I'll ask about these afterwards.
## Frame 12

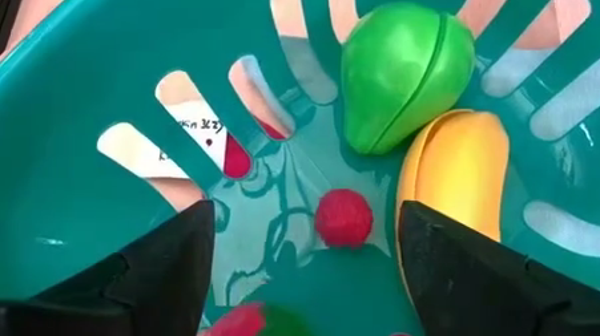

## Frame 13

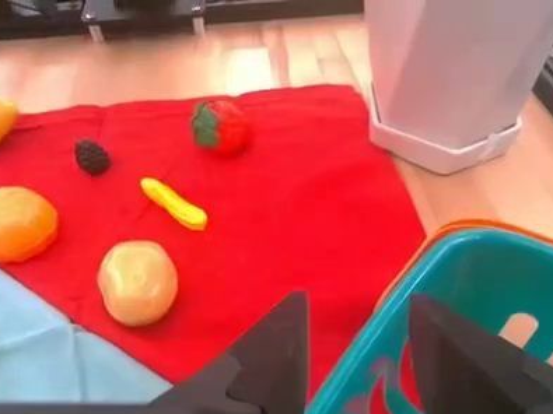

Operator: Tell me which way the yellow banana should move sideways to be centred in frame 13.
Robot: right
